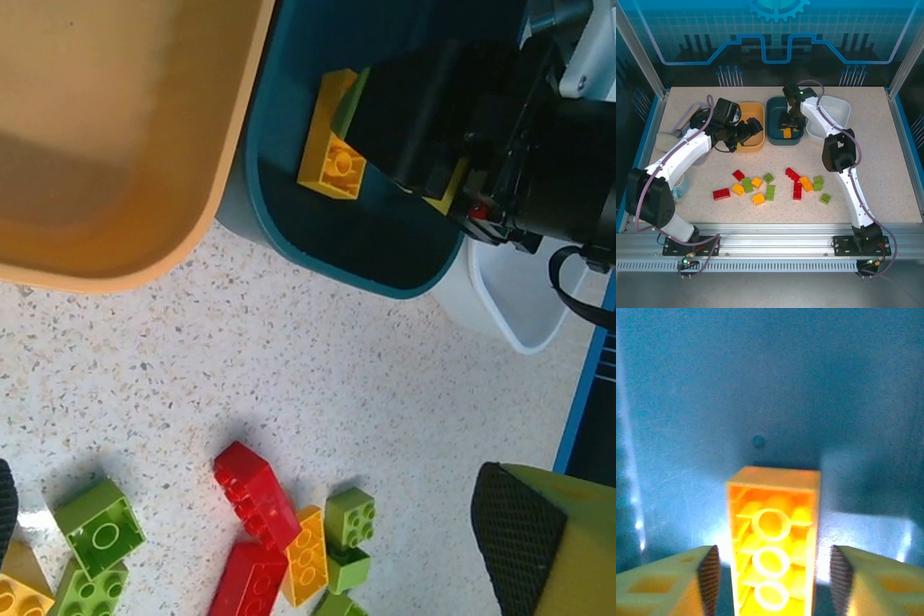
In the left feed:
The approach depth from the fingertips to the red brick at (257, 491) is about 139 millimetres.
